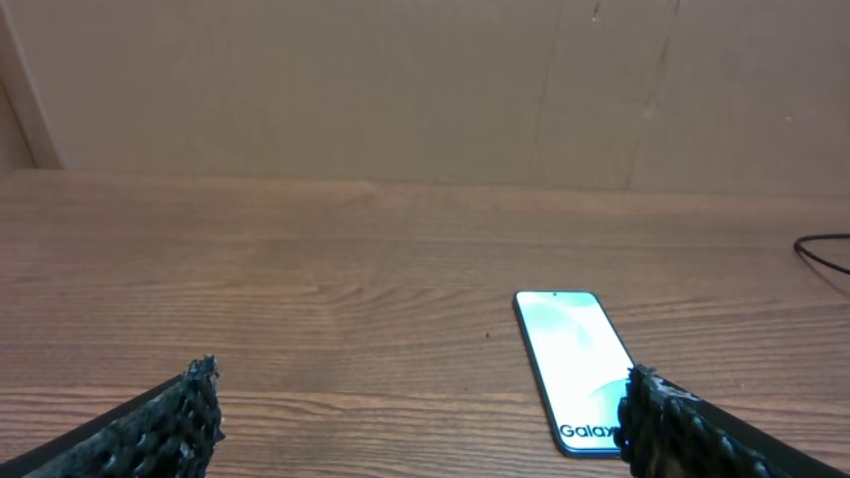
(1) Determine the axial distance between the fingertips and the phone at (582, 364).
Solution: About 176 mm
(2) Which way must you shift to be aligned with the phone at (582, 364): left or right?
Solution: Right
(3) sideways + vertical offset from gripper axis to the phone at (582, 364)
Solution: 116 mm right, 152 mm down
